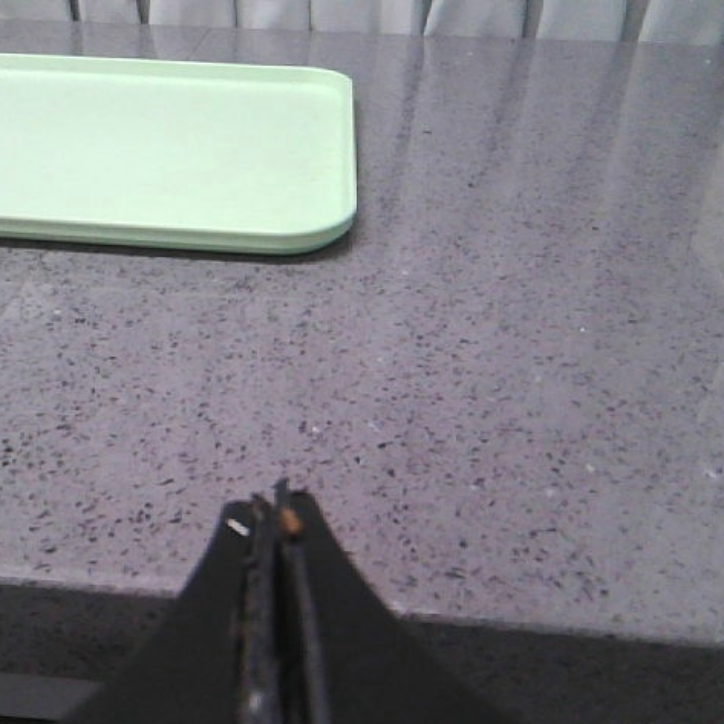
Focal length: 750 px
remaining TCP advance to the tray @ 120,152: 31 cm
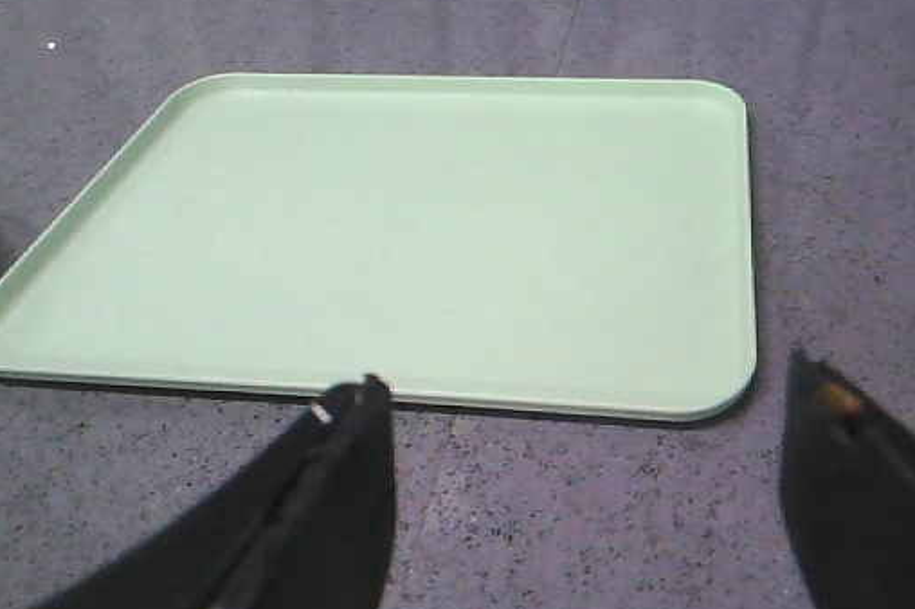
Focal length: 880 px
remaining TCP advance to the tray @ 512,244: 32 cm
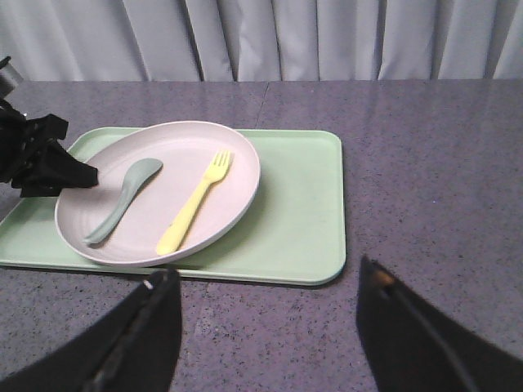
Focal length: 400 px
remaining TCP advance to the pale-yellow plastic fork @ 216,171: 38 cm
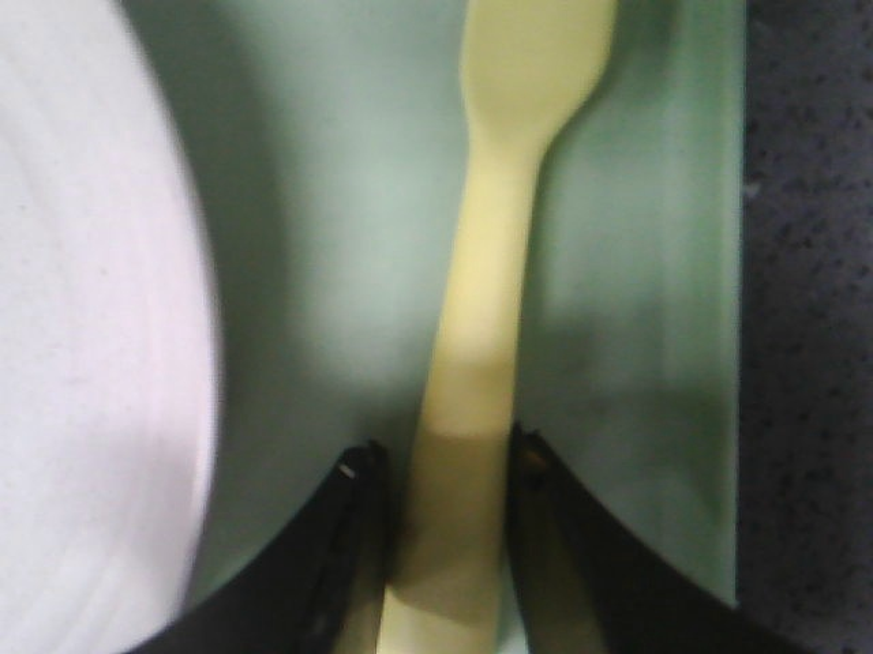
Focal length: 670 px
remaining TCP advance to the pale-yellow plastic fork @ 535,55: 2 cm
